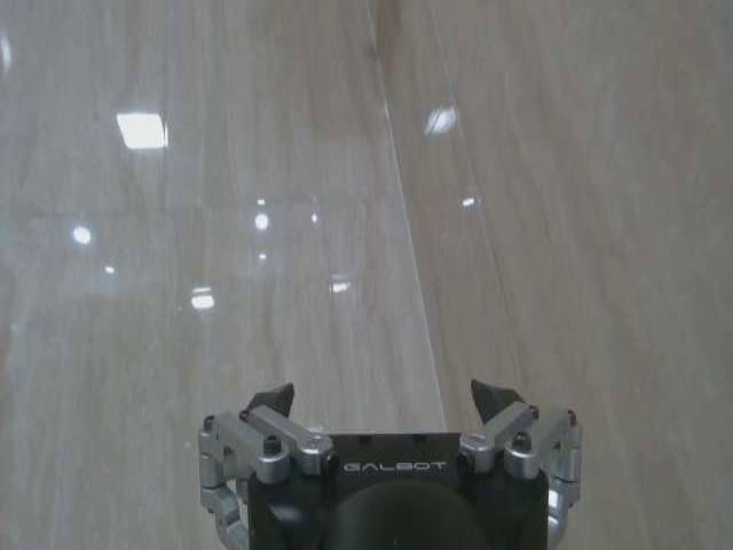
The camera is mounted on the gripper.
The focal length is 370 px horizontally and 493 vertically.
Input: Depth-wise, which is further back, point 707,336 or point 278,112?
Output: point 278,112
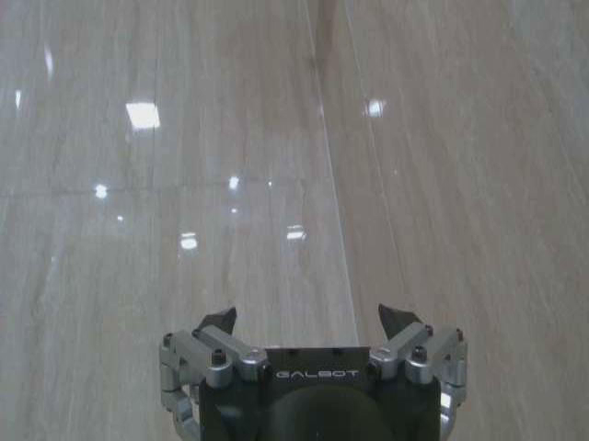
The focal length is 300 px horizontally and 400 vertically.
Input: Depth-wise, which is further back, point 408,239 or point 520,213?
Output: point 408,239
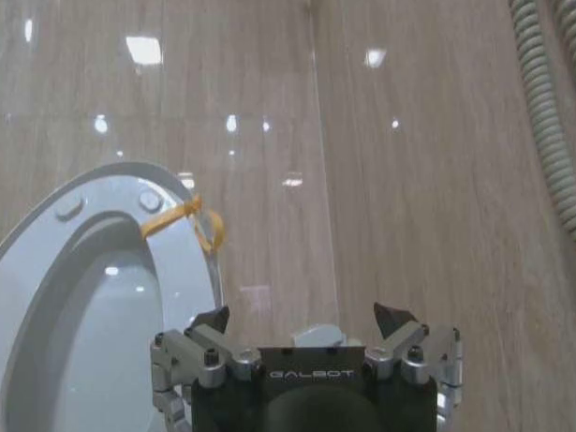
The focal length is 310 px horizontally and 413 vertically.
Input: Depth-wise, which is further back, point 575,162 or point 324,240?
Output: point 324,240
